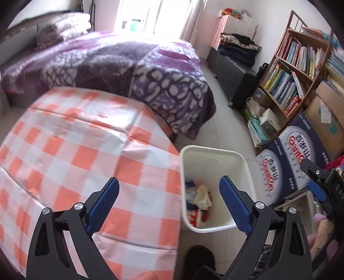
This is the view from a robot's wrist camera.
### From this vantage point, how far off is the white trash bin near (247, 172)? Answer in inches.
13.7 in

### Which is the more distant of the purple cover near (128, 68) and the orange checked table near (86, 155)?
the purple cover

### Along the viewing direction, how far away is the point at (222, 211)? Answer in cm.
42.3 cm

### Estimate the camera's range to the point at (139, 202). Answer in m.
0.236 m

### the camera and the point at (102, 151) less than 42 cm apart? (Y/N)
Y

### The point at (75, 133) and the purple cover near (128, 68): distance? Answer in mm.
296 mm

